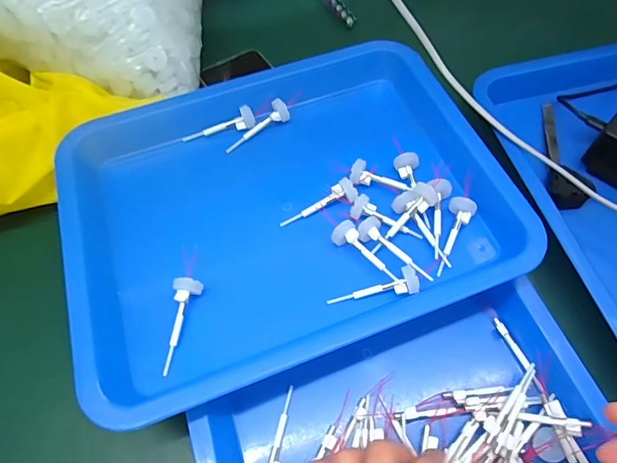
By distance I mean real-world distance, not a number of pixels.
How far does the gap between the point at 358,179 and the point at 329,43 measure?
9.96 inches

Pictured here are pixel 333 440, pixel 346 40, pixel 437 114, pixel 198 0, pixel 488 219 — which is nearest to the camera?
pixel 333 440

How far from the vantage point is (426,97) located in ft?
1.239

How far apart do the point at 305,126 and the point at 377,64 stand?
3.63 inches

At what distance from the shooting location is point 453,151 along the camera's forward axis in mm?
359

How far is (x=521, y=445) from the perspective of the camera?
27.9cm

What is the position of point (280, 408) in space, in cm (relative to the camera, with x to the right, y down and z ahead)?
(-2.0, 12.8, 31.3)

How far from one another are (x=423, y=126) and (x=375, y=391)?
22.7 cm

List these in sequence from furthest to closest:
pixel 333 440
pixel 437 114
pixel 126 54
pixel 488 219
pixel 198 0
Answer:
1. pixel 198 0
2. pixel 126 54
3. pixel 437 114
4. pixel 488 219
5. pixel 333 440

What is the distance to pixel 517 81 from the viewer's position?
1.354 ft

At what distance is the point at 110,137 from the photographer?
38.0 centimetres

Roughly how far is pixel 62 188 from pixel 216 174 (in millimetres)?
119

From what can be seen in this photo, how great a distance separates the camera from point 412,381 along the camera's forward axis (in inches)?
12.46

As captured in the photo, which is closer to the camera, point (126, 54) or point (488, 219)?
point (488, 219)

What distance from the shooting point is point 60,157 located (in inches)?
14.22

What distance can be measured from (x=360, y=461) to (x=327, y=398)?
8.3cm

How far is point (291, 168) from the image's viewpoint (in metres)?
0.381

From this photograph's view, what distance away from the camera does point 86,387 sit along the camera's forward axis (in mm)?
271

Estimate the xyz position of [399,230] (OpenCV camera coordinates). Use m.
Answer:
(0.072, -0.001, 0.336)

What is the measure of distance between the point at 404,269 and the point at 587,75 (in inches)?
11.92

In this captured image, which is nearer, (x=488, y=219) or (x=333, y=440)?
(x=333, y=440)

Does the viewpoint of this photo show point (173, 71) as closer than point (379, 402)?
No

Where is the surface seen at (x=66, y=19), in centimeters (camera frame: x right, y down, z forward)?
(-21.1, -18.6, 38.9)
